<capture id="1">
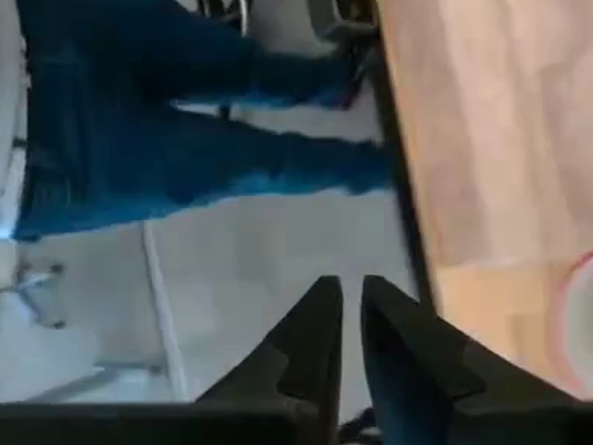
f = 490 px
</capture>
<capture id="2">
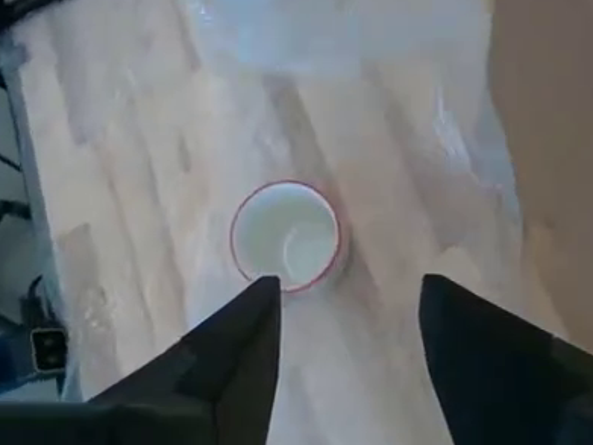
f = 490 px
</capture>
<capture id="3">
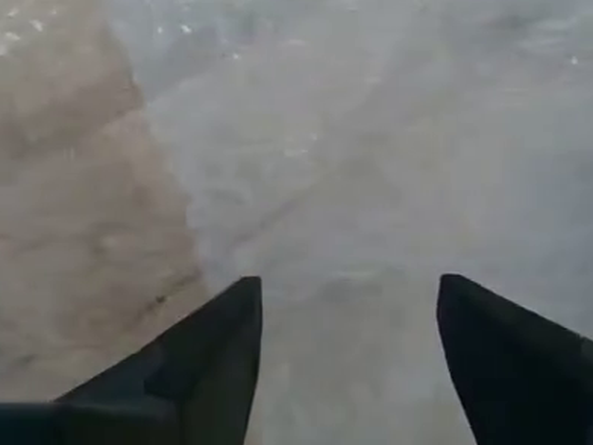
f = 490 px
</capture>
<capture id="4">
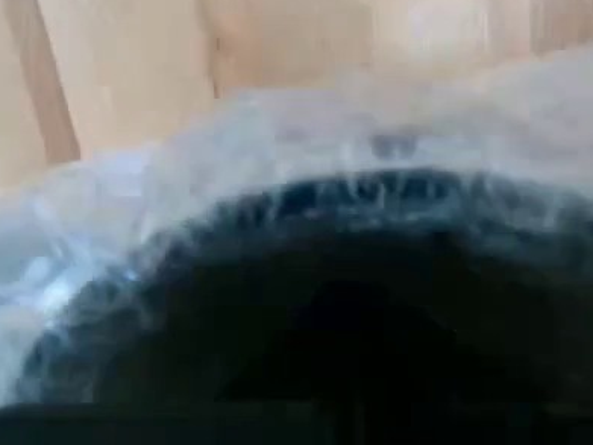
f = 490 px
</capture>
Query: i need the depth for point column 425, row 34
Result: Approximately 4 inches.
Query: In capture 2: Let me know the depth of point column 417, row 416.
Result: Approximately 16 inches.
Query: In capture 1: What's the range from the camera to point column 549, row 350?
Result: Point column 549, row 350 sits about 12 inches away.
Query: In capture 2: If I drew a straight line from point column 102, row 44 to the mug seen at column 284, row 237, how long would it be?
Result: approx 13 inches
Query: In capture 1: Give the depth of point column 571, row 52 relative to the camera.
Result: Roughly 11 inches from the viewpoint.
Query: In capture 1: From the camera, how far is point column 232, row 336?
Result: The depth is 73 inches.
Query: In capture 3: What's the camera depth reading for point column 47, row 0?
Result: The camera is 5 inches from point column 47, row 0.
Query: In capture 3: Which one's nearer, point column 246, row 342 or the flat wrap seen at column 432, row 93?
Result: Going with point column 246, row 342.
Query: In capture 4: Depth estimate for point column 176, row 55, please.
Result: Around 5 inches.
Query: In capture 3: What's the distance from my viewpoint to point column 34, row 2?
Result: Looks like 5 inches.
